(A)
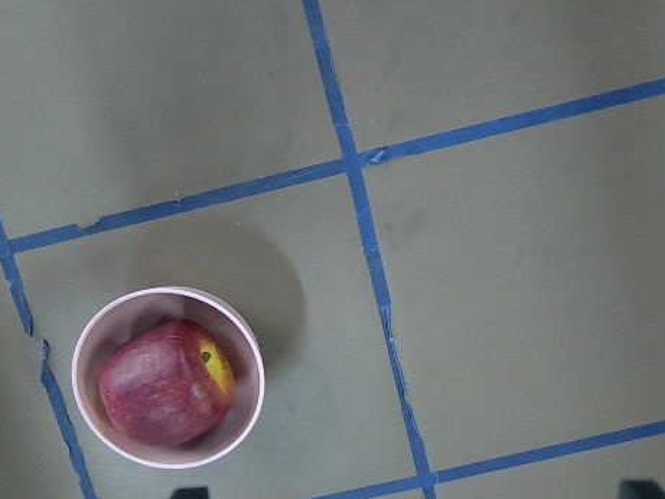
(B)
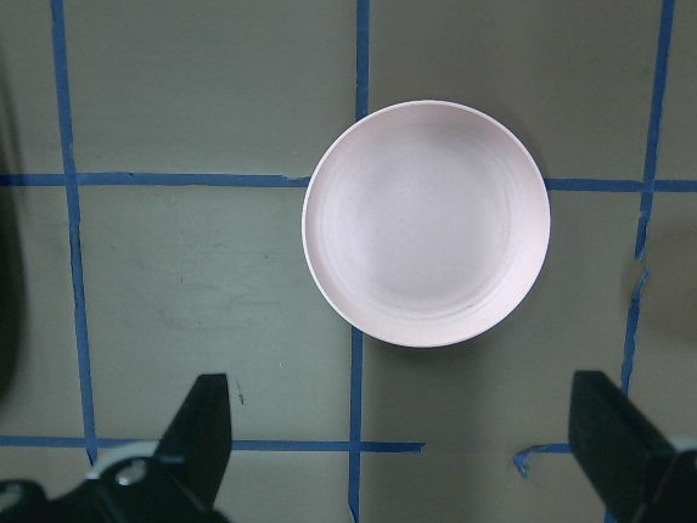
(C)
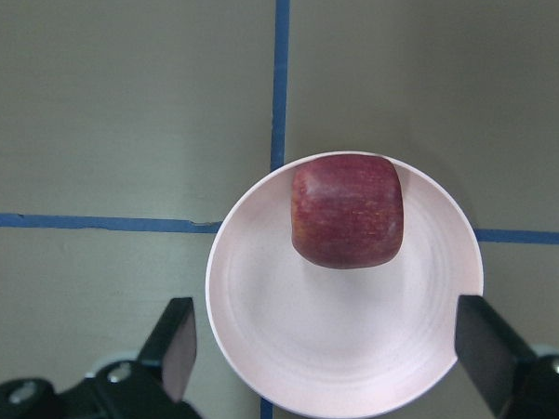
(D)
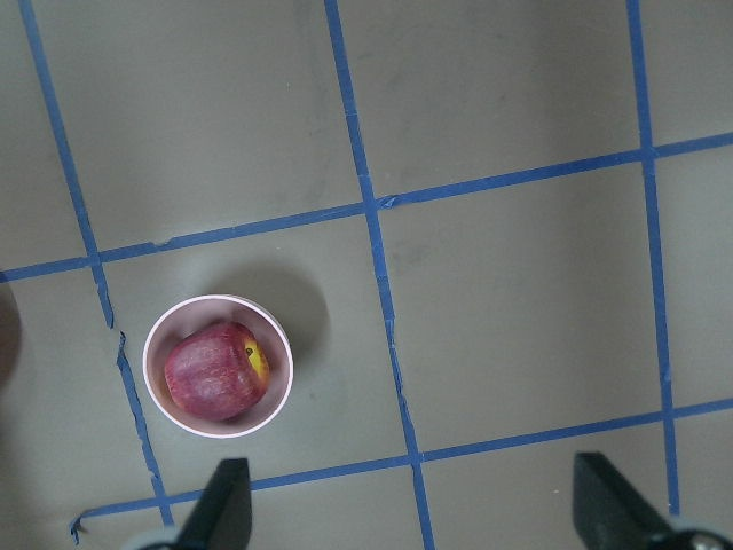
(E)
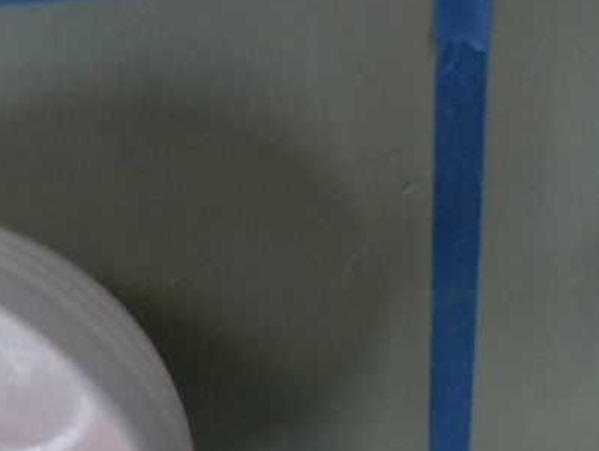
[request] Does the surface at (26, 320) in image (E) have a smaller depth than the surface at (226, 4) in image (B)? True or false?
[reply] True
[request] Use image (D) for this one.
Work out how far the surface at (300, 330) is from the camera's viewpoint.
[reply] Approx. 0.475 m
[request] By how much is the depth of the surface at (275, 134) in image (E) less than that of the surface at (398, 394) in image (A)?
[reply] 0.330 m
